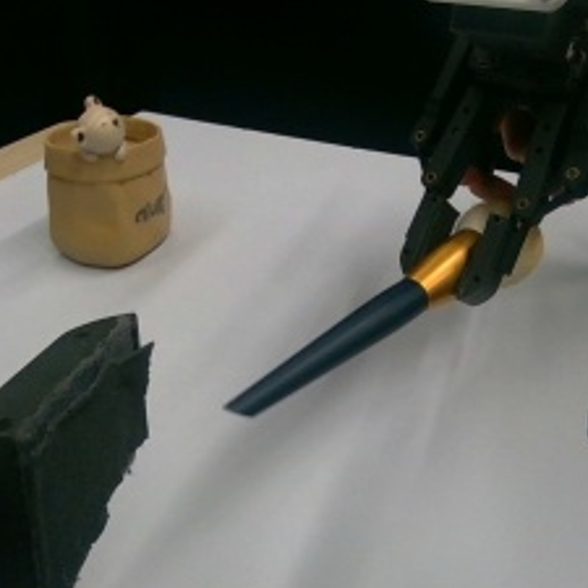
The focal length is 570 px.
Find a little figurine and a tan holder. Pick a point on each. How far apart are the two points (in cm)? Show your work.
Little figurine: pixel (100, 129), depth ≈ 32.3 cm
Tan holder: pixel (108, 197), depth ≈ 35.0 cm
Offset in the image plane ≈ 3.4 cm
Depth offset = 35.0 − 32.3 = 2.7 cm
Total distance = √(offset in the image plane² + depth offset²) = √(3.4² + 2.7²) = 4.3 cm
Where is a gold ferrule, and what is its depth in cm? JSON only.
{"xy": [435, 273], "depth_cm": 24.3}
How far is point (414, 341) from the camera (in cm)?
33.6
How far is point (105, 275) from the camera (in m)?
0.369
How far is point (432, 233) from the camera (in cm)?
25.9
